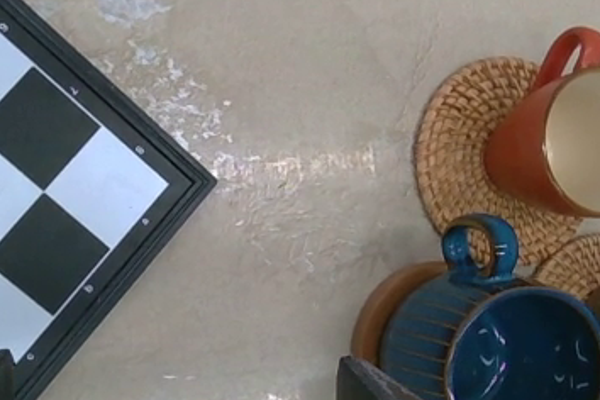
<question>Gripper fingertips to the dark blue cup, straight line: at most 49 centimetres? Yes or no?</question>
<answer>Yes</answer>
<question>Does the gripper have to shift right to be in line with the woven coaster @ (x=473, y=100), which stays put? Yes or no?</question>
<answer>Yes</answer>
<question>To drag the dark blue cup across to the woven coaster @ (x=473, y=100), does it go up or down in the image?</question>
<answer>up</answer>
